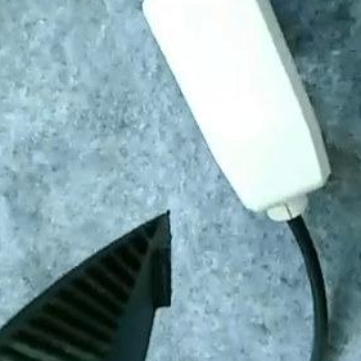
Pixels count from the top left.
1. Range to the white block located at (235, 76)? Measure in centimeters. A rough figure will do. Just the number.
11
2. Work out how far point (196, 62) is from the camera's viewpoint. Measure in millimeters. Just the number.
107
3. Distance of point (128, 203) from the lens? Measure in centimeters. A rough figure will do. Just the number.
15
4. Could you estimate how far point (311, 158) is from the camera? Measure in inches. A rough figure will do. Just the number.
4
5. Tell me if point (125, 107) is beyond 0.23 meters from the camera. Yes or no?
No
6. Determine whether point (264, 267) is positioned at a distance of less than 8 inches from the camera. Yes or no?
Yes
